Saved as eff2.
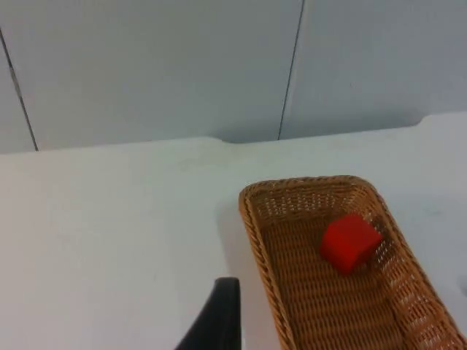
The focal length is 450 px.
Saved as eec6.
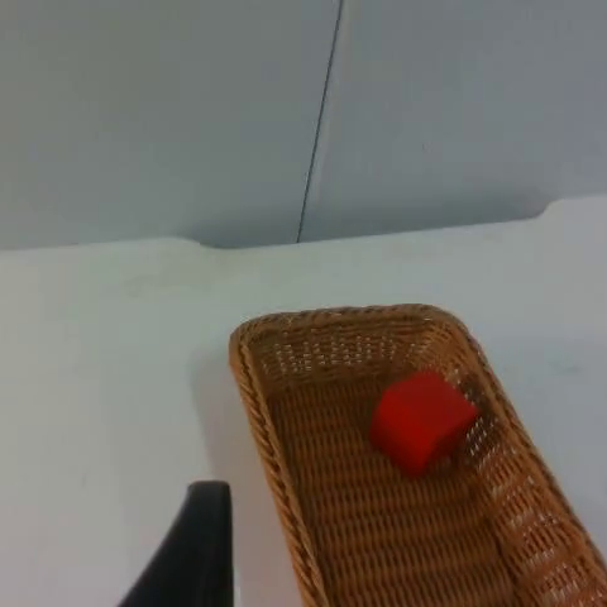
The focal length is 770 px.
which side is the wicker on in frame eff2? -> Right.
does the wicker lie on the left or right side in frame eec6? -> Right.
